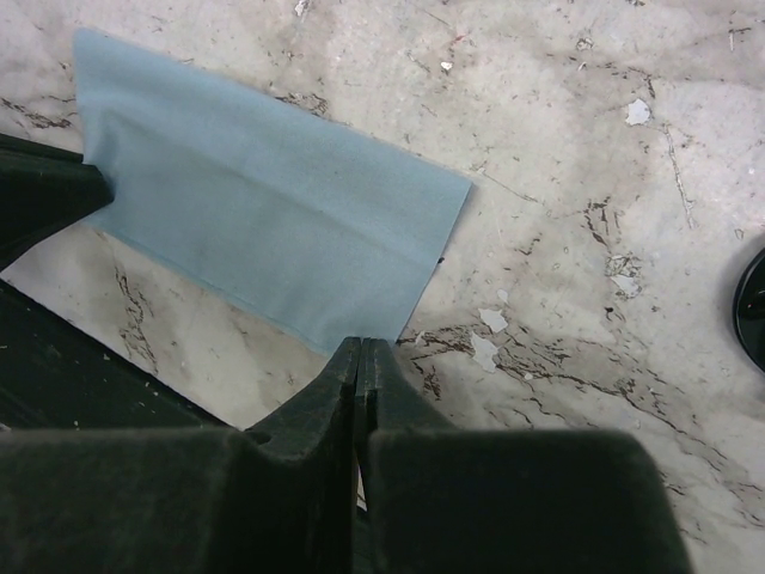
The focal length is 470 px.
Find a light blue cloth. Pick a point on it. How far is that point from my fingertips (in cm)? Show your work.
Where the fingertips would meet: at (363, 347), depth ≈ 14.9 cm
Light blue cloth: at (314, 224), depth ≈ 14.9 cm
Forward = object depth - fingertip depth = 14.9 - 14.9 = 0.0 cm
Right of the fingertips ≈ -1.5 cm
Down from the fingertips ≈ -3.9 cm
Total distance = √(forward² + right² + down²) = √(0.0² + (-1.5)² + (-3.9)²) = 4.2 cm
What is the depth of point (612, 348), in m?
0.14
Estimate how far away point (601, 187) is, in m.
0.13
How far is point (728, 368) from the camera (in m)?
0.13
